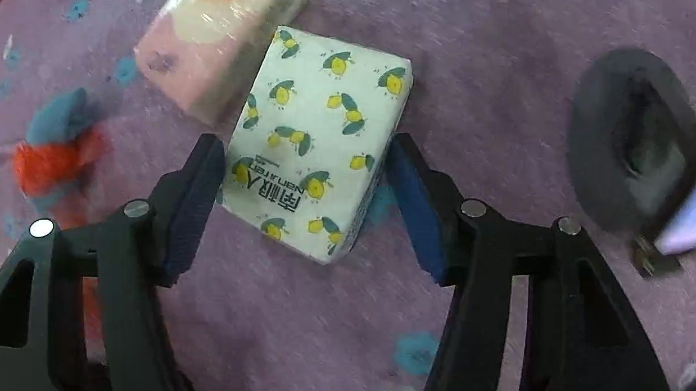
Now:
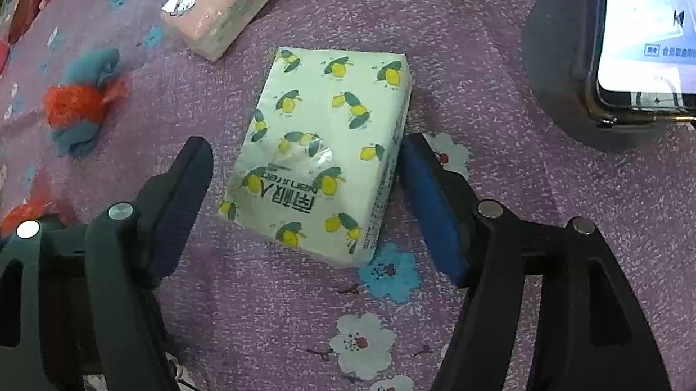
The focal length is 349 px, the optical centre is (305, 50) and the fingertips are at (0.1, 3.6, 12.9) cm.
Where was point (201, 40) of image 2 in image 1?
[193, 107]
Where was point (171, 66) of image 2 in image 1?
[155, 121]
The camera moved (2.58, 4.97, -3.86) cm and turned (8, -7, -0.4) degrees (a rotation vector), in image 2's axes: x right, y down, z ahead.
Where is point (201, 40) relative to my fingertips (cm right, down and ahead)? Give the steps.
In image 1: (193, 107)
Lens distortion: small
Without the rotation = (193, 107) rotated by (-8, 7, 0.4) degrees = (235, 155)
Parallax in y = 155 − 40 = 115 px
Pixels from centre = 155 − 50 = 105 px
Depth = (focal length × move down − pixels from centre × move ahead) / parallax = (349 × 4.97 − 105 × (-3.86)) / 115 = (1734.53 − (-405.3)) / 115 = 2139.83 / 115 = 18.6 cm
Right of the camera ≈ -5.7 cm
Down from the camera ≈ -0.6 cm
From the fingertips = (right, down, depth) − fingertips = (-5.7, -0.6, 18.6) − (0.1, 3.6, 12.9) = (-5.8, -4.2, 5.7) cm
Is that point where the fingertips would close? no
